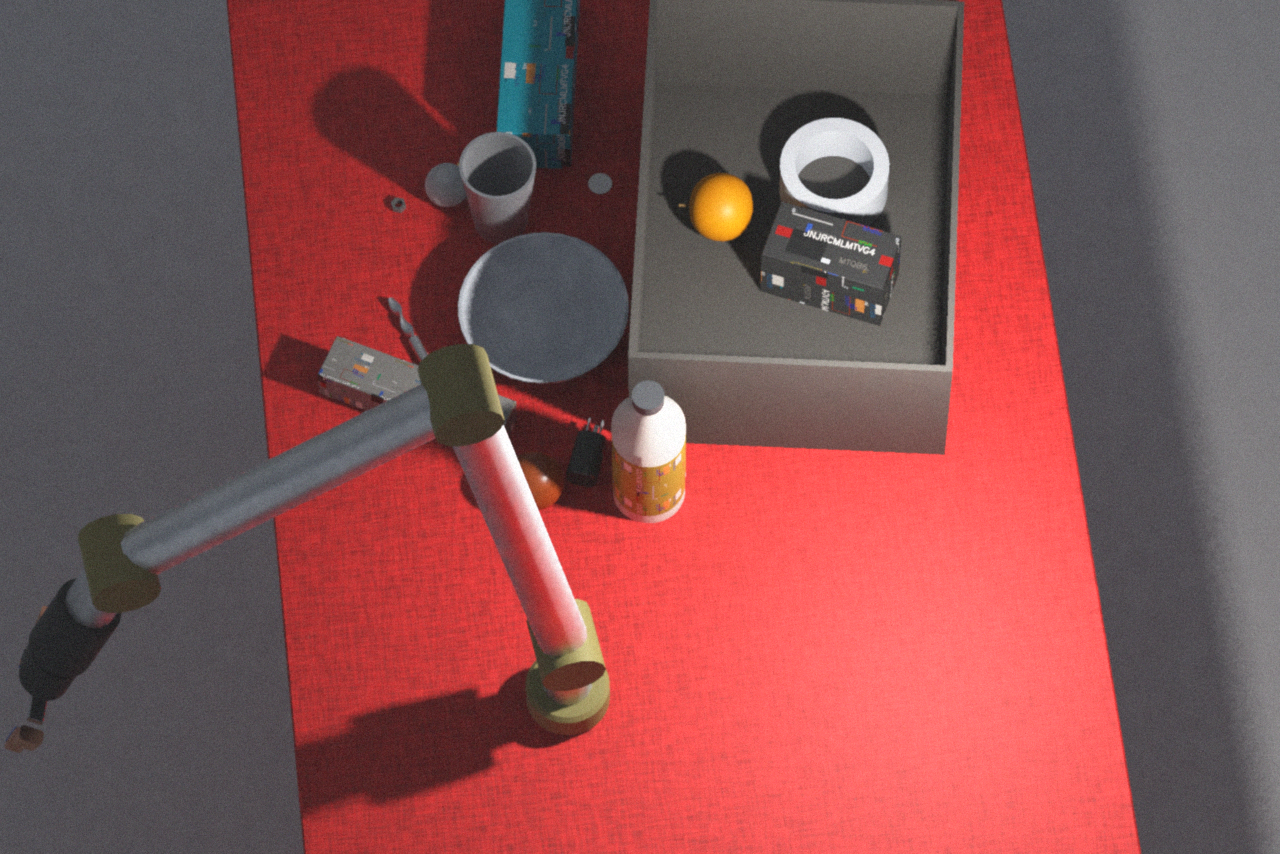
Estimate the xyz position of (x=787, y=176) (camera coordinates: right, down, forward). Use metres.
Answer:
(0.142, -0.241, 5.537)

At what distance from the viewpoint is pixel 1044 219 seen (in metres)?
6.540

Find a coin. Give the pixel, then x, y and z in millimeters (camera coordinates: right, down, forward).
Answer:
(600, 183), at (-38, -237, 5591)

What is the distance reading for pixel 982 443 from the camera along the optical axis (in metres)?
5.461

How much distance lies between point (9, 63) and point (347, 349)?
4.282 ft

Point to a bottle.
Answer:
[648, 454]

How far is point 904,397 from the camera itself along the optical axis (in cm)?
535.5

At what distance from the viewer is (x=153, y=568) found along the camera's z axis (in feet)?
15.958

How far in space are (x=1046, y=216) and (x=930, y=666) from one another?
128.8cm

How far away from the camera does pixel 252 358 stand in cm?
646.3

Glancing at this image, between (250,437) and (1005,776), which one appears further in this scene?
(250,437)

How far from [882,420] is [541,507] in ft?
1.086

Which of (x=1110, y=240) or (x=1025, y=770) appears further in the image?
(x=1110, y=240)

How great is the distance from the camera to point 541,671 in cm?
521.8

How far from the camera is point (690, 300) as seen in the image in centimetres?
553.0

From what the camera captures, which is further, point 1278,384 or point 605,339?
point 1278,384

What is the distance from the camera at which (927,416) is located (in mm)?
5387

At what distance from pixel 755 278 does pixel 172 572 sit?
1.062 m

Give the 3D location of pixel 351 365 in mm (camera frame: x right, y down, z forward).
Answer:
(-274, -58, 5459)
